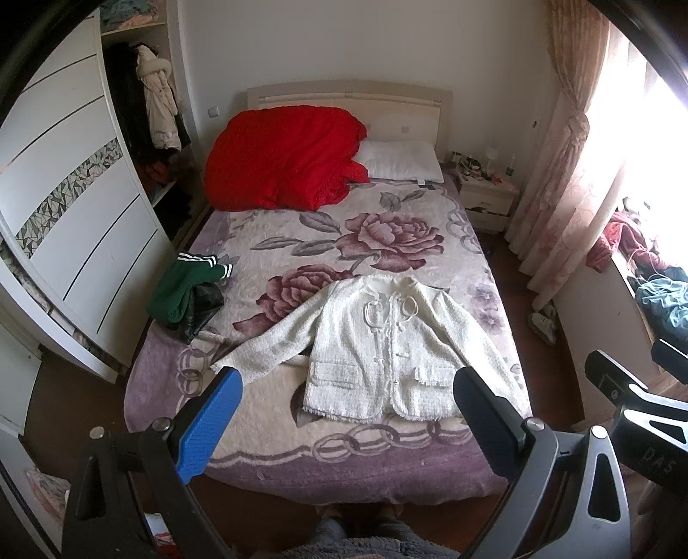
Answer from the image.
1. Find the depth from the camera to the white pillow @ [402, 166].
About 155.0 centimetres from the camera.
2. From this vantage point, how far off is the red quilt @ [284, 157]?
About 128.1 centimetres from the camera.
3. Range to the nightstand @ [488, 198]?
Approximately 216.9 centimetres.
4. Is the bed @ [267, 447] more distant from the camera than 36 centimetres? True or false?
true
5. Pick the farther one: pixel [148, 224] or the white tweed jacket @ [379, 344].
Pixel [148, 224], by depth.
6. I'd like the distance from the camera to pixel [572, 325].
About 162.4 centimetres from the camera.
